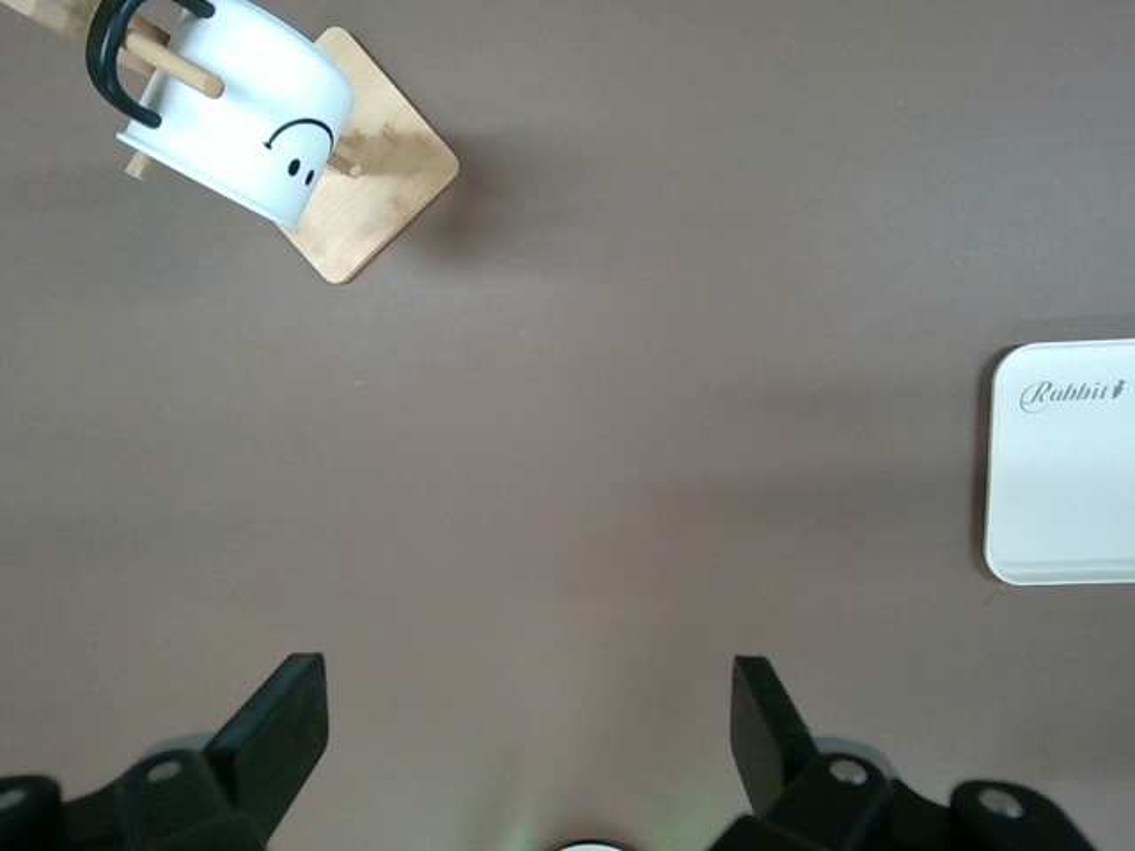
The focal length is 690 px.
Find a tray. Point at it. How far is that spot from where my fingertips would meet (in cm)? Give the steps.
Where the fingertips would meet: pixel (530, 692), depth ~ 16.4 cm
Tray: pixel (1064, 479), depth ~ 61.2 cm
Ahead = object depth - fingertip depth = 61.2 - 16.4 = 44.8 cm
Right of the fingertips ~ 45.2 cm
Down from the fingertips ~ -2.0 cm
Total distance = sqrt(ahead**2 + right**2 + down**2) = sqrt(44.8**2 + 45.2**2 + (-2.0)**2) = 63.7 cm
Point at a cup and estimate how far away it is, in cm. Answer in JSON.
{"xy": [240, 126], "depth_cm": 33.5}
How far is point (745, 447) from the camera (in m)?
0.630
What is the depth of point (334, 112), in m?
0.367
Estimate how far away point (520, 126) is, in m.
0.598
